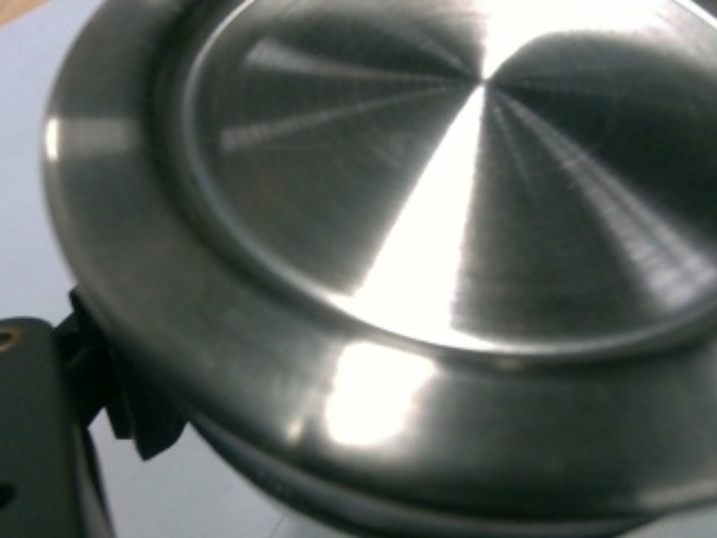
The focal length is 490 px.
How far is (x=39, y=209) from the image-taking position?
23.6 cm

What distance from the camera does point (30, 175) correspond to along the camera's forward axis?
24.7 cm

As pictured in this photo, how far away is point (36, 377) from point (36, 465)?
1.5 centimetres

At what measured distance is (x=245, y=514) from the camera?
0.17 meters

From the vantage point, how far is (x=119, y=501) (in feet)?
0.57

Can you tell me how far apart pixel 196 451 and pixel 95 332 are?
4.68 inches

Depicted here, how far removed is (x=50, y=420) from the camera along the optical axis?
5.8 cm

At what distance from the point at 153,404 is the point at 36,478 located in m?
0.03

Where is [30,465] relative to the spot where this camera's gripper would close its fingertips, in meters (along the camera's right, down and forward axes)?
(-0.047, 0.025, -0.055)

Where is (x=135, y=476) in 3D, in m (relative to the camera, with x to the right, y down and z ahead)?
(-0.078, 0.073, 0.176)

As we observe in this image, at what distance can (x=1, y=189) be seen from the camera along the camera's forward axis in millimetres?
242

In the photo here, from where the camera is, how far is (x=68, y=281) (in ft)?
0.71

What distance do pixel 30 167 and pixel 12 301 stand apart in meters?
0.07

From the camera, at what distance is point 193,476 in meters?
0.18

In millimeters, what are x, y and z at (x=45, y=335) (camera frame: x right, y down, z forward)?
(-44, 9, 72)

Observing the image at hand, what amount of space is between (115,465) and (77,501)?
15.0 cm

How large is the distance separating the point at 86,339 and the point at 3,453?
2.5 cm

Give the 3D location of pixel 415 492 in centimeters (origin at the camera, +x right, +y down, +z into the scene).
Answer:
(0.7, 2.7, 5.8)

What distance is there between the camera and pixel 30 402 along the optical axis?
0.197 ft
